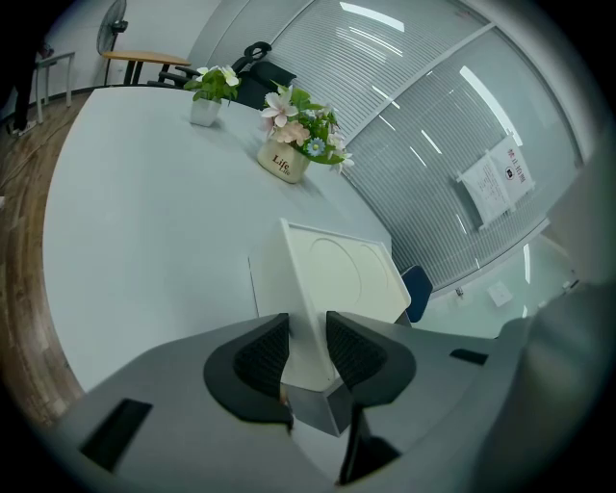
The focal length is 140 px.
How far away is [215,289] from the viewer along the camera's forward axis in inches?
5.02

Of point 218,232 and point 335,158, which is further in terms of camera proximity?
point 335,158

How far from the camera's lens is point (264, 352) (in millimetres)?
64

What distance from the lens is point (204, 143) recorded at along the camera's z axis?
223 millimetres

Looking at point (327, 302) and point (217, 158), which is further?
point (217, 158)

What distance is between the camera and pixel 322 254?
15.2cm

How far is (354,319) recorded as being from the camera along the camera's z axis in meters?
0.083

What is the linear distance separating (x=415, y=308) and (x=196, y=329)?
967mm

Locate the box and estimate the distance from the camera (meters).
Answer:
(351, 274), 0.168 meters

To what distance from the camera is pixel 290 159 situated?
29.3 cm

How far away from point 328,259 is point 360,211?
527 millimetres

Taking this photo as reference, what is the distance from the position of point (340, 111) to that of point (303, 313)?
1.011m

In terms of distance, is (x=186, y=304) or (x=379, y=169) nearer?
(x=186, y=304)

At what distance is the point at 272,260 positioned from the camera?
0.127m

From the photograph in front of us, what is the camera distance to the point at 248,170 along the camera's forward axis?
0.874 feet

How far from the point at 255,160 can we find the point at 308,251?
290 mm

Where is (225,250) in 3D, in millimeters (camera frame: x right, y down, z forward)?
(-95, 8, 157)

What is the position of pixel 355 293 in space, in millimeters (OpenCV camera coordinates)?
(54, 55, 153)
